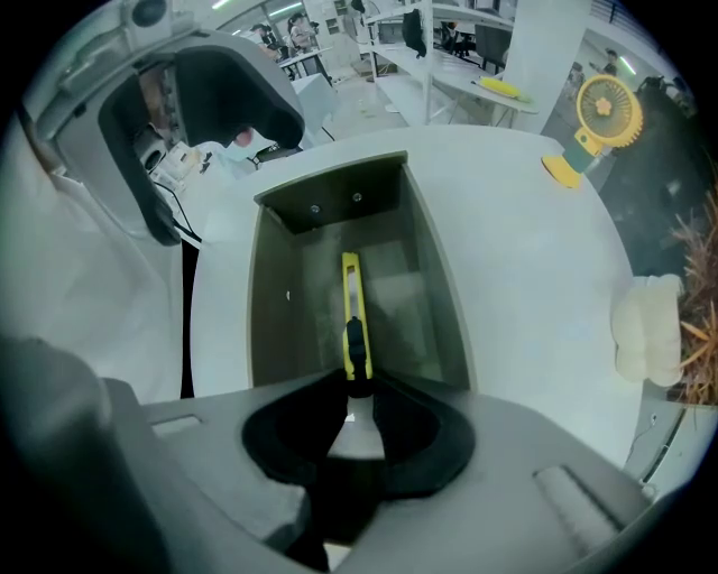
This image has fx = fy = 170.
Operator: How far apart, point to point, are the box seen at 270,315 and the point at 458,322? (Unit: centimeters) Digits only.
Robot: 10.8
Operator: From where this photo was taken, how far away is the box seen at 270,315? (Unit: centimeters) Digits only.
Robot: 10.5
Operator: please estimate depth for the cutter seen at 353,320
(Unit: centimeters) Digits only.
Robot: 11.2
